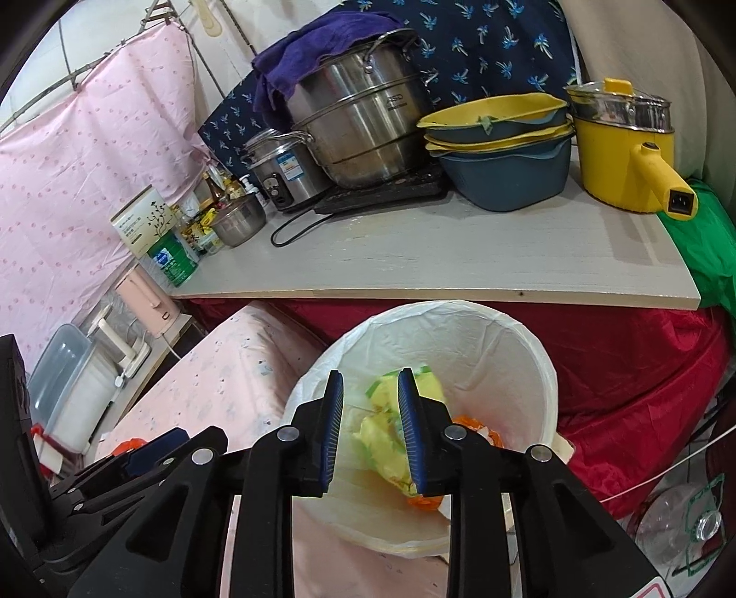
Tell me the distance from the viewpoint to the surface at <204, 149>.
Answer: about 103.2cm
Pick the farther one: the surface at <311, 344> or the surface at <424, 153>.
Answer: the surface at <311, 344>
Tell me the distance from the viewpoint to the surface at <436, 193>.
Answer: about 48.0cm
